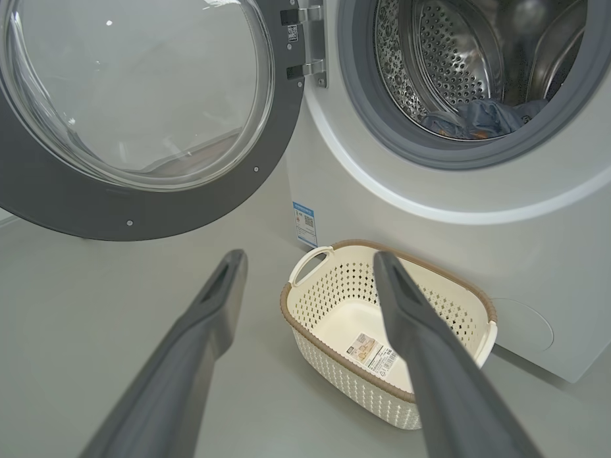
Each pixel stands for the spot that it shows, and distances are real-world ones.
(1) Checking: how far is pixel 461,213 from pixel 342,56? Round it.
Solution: 27 centimetres
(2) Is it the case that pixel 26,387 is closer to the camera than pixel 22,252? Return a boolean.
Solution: true
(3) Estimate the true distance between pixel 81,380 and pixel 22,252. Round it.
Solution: 50 centimetres
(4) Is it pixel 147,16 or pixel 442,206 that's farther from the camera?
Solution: pixel 442,206
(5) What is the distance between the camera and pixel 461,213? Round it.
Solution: 45 centimetres
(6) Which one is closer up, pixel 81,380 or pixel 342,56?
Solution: pixel 342,56
